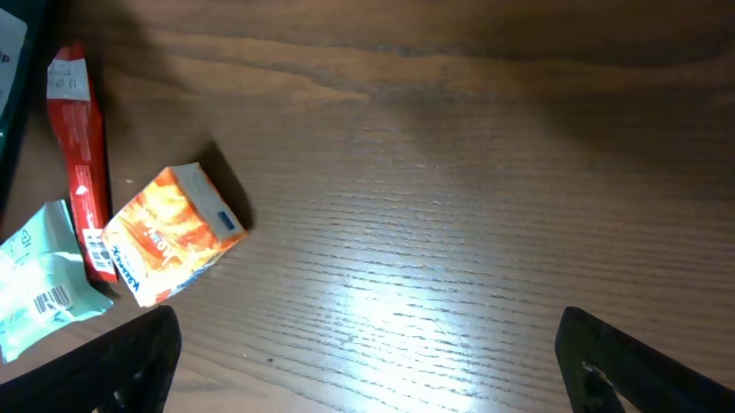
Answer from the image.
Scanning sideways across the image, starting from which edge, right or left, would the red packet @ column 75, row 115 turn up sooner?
left
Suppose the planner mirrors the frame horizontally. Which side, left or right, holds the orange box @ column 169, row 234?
right
